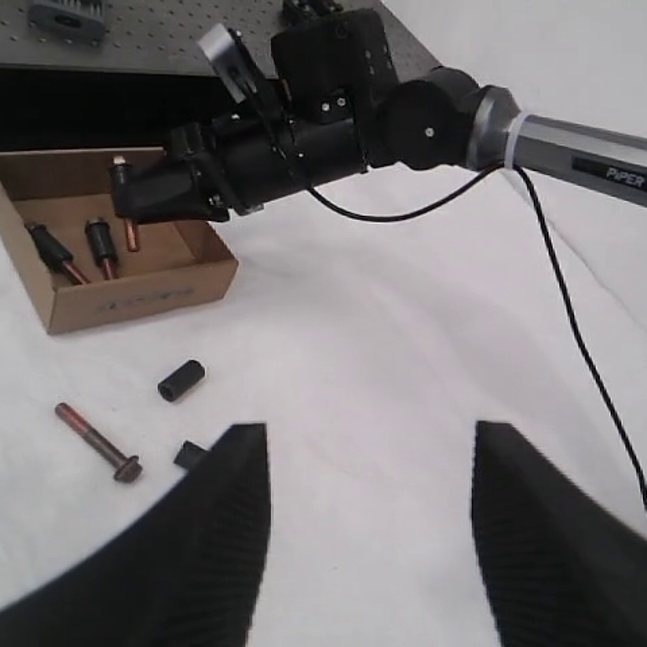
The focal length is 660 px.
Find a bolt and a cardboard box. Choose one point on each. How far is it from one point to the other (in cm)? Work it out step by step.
Bolt: pixel (127, 465), depth ≈ 45.3 cm
Cardboard box: pixel (169, 272), depth ≈ 52.9 cm
Gap in the image plane ≈ 13.3 cm
Depth gap = 52.9 − 45.3 = 7.6 cm
Total distance = √(gap in the image plane² + depth gap²) = √(13.3² + 7.6²) = 15.3 cm
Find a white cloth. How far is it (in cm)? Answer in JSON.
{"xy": [367, 340], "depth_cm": 65.5}
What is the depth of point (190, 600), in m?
0.071
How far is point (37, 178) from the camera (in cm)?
56.9
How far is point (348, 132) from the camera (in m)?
0.456
